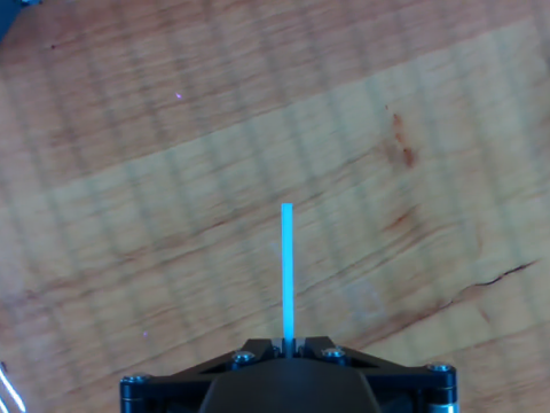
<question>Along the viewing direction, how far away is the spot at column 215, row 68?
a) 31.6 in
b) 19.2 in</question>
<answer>b</answer>
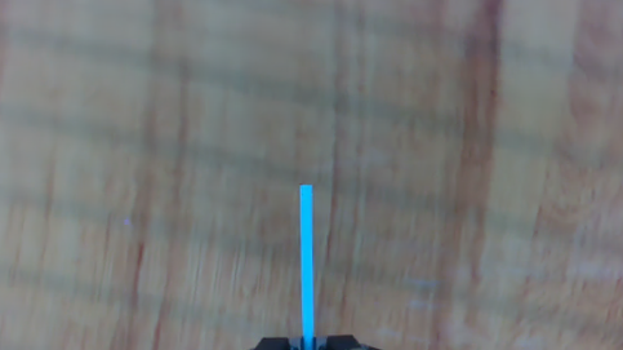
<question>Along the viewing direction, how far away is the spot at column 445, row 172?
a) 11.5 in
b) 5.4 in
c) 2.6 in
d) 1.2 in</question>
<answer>a</answer>
